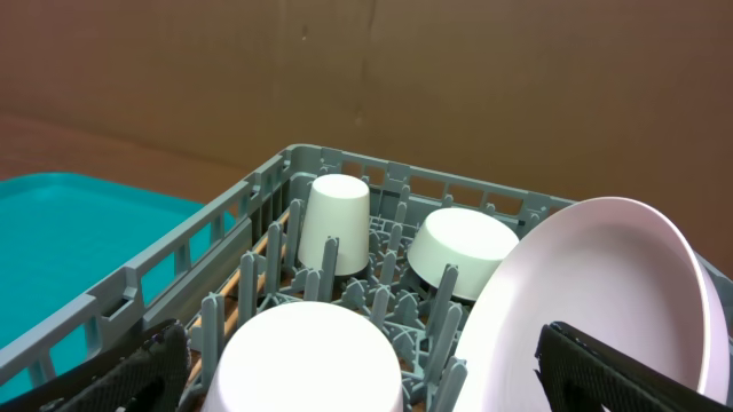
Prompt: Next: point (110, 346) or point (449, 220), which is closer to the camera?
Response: point (110, 346)

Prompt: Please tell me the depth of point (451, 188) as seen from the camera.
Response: 55.6 cm

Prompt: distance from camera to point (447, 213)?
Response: 40.1 cm

